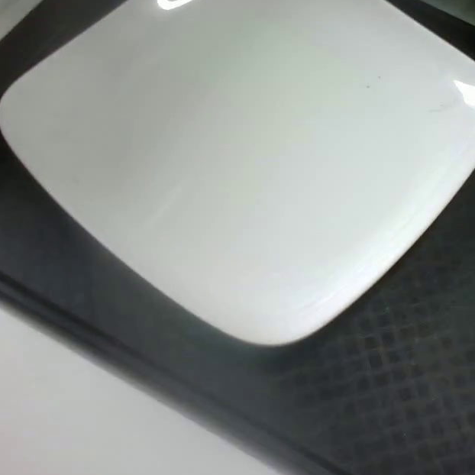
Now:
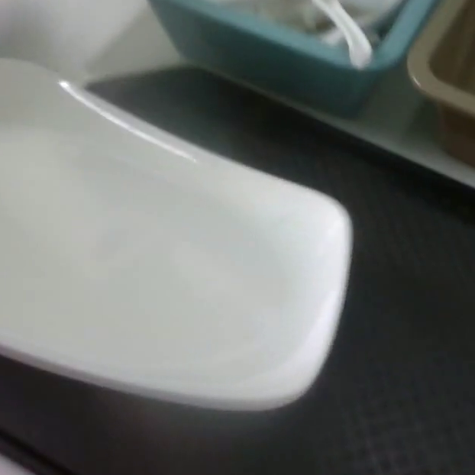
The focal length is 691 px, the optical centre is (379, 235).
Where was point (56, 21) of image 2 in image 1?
out of view
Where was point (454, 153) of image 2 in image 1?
out of view
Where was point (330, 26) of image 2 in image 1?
out of view
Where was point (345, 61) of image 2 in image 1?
out of view
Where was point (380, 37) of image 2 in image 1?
out of view
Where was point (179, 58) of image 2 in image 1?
out of view
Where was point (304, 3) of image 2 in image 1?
out of view
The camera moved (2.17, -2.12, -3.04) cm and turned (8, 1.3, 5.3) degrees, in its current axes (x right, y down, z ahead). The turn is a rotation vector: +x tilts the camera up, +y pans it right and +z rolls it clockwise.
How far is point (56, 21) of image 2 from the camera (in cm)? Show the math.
Match in image 1: out of view, so can't triangulate
Depth by eye ≈ 50.5 cm
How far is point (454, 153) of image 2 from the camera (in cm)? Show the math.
Match in image 1: out of view, so can't triangulate
Depth by eye ≈ 53.4 cm
